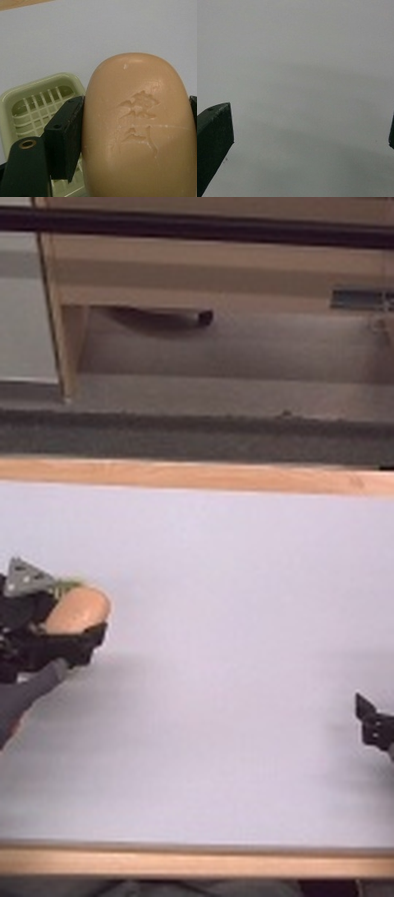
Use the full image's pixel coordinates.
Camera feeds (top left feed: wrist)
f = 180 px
Prompt: Would you say the soap bar near (140, 126) lies more than 10 centimeters from where the camera is? (Y/N)
Response: N

Prompt: the pale green soap dish near (36, 102) further than 40 centimeters from cam
(Y/N)
Response: N

Prompt: Give me the range from the camera to pixel (103, 104). Round it.
Response: Close to 8 centimeters.

Prompt: Please estimate how far the pale green soap dish near (36, 102) lies from pixel (80, 53). Round it.
Response: It comes to 10 centimeters.

